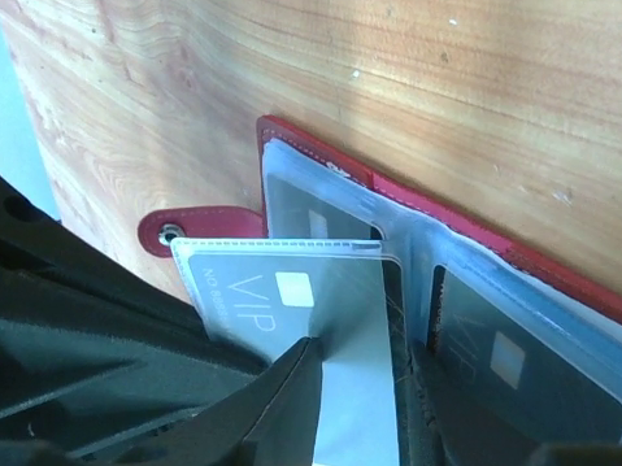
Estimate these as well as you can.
[request] A box must be placed so both the dark VIP card near (499, 362) and the grey-blue credit card marked VIP near (278, 291) are to its left in the image. Which one should it sit just beside, the grey-blue credit card marked VIP near (278, 291) or the dark VIP card near (499, 362)?
A: the dark VIP card B: the grey-blue credit card marked VIP
[reply] A
[request] If the camera image is displayed rotated a half-turn, which side, right or left, would the grey-blue credit card marked VIP near (278, 291) be on relative to the dark VIP card near (499, 362)?
A: right B: left
[reply] A
[request] Treating the picture as a map oriented with south at the top, which is further south: the grey-blue credit card marked VIP near (278, 291) or the dark VIP card near (499, 362)?
A: the dark VIP card B: the grey-blue credit card marked VIP
[reply] B
